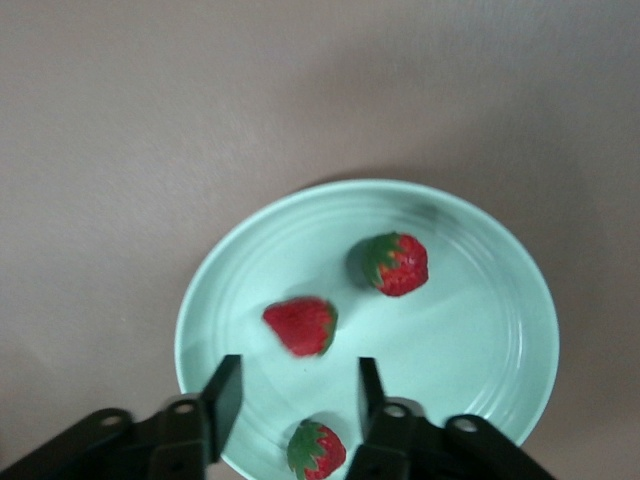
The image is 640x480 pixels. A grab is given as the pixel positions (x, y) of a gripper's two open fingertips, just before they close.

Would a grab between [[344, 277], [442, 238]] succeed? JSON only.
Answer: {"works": true}

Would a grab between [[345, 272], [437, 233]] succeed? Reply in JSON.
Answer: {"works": true}

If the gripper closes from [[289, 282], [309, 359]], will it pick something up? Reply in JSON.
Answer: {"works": true}

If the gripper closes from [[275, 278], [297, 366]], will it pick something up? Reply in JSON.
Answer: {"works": true}

